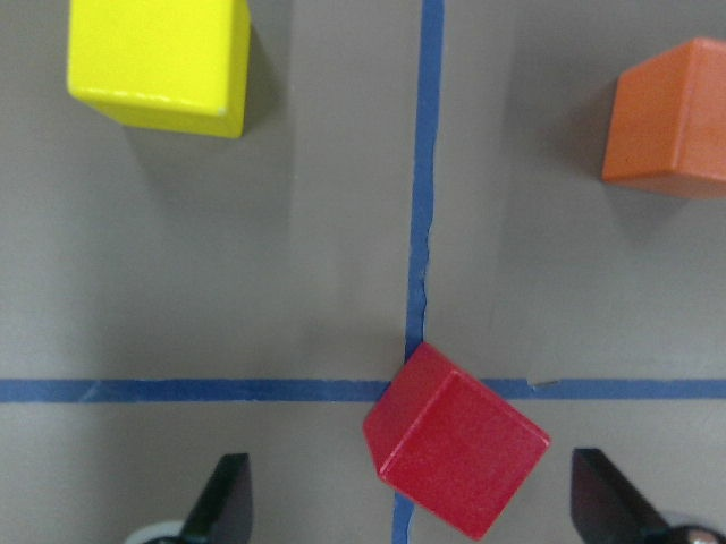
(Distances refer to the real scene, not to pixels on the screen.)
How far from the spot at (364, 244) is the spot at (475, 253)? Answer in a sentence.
Measured point to point, the spot at (475, 253) and the spot at (364, 244) are 5.5 cm apart.
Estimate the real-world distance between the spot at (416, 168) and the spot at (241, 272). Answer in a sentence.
distance from the spot at (416, 168) to the spot at (241, 272) is roughly 9.5 cm
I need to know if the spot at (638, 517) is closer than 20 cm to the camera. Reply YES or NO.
YES
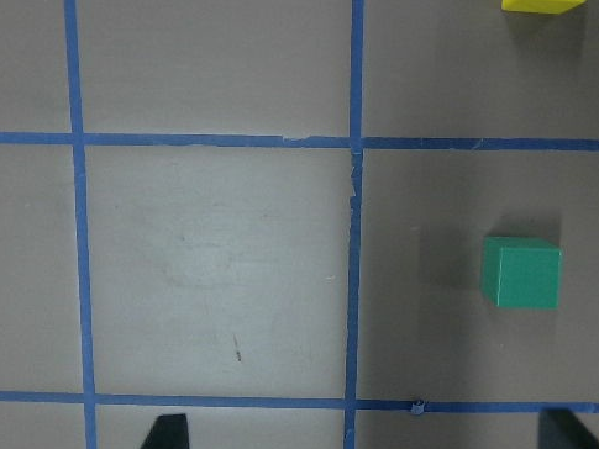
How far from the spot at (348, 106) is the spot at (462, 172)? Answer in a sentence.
Measured point to point, the spot at (462, 172) and the spot at (348, 106) are 11.3 cm apart.
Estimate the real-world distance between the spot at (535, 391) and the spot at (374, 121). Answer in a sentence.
distance from the spot at (535, 391) to the spot at (374, 121) is roughly 28.7 cm
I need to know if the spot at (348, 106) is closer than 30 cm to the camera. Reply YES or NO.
NO
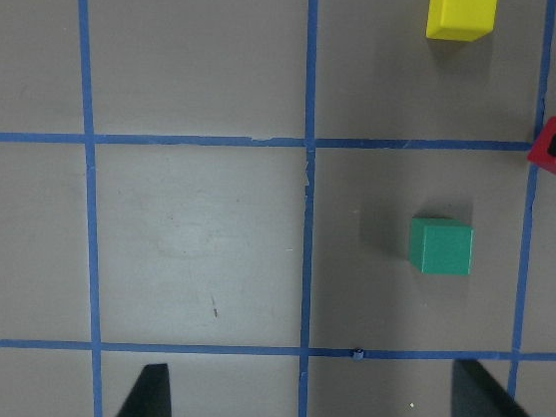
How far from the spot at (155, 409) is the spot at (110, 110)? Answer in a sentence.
Measured point to point, the spot at (110, 110) and the spot at (155, 409) are 42.6 cm apart.
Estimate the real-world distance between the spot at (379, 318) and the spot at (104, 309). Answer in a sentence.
distance from the spot at (379, 318) to the spot at (104, 309) is roughly 31.6 cm
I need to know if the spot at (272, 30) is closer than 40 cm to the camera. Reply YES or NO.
NO
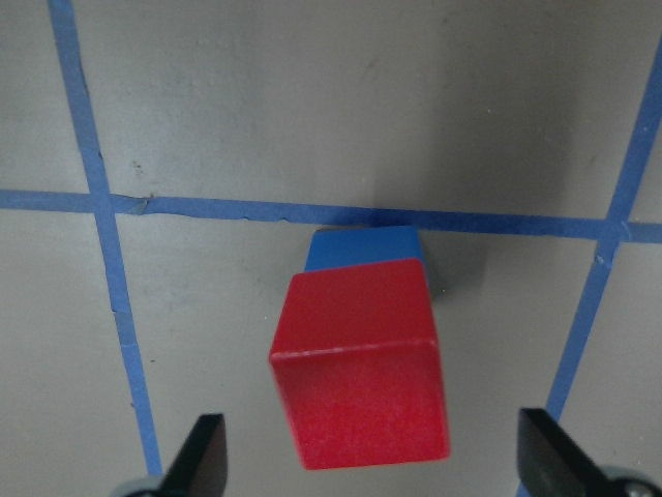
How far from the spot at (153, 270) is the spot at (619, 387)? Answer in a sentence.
Measured point to point, the spot at (619, 387) and the spot at (153, 270) are 25.4 cm apart.
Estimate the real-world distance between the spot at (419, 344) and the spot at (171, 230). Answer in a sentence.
distance from the spot at (419, 344) to the spot at (171, 230) is roughly 14.6 cm
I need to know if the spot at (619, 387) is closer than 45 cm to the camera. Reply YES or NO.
YES
